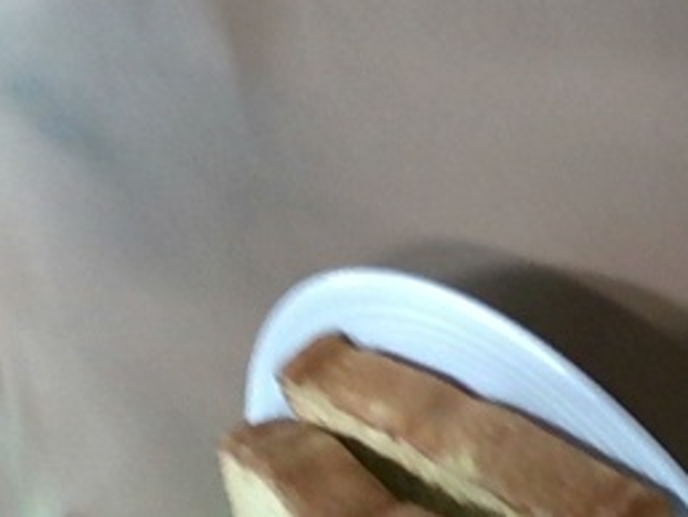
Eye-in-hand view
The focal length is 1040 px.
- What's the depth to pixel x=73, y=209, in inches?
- I'd estimate 20.5 in.
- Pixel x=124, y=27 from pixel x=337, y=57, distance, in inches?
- Roughly 5.5 in in a straight line.
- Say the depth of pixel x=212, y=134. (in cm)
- About 37.0 cm.
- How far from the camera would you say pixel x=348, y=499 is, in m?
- About 0.237 m from the camera.
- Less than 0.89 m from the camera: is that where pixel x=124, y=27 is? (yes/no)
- yes
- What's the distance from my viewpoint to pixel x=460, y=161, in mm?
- That's 261 mm.
